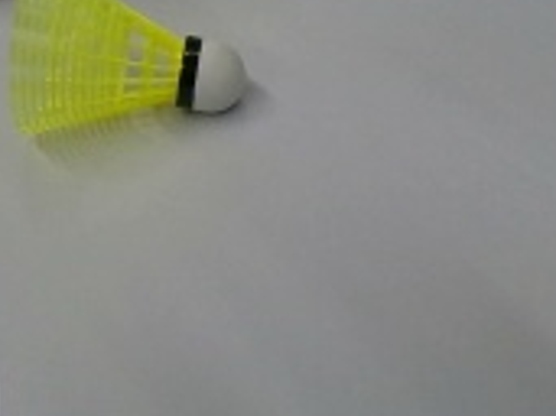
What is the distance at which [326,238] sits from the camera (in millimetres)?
225

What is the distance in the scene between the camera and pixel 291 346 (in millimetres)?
198

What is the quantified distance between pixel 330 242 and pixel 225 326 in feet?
0.143

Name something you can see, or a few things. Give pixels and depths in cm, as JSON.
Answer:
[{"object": "shuttlecock", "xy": [108, 69], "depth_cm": 24.9}]

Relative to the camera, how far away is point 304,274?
216mm

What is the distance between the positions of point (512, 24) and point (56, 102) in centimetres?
18.6

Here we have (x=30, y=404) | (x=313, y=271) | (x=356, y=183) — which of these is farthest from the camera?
(x=356, y=183)

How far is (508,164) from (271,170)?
0.081 metres

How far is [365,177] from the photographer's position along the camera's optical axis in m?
0.243

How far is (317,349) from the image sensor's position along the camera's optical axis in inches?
7.77

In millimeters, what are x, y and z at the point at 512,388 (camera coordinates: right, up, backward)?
(61, -47, -184)

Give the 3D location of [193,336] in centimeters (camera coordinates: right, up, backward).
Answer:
(-2.5, -3.7, -20.3)

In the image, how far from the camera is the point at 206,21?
31.8 centimetres

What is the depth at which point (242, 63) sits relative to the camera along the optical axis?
10.59 inches

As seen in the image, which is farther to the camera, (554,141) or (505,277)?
(554,141)

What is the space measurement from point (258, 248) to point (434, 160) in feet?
0.228

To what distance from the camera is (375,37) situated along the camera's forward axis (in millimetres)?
299

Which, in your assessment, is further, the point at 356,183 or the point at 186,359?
the point at 356,183
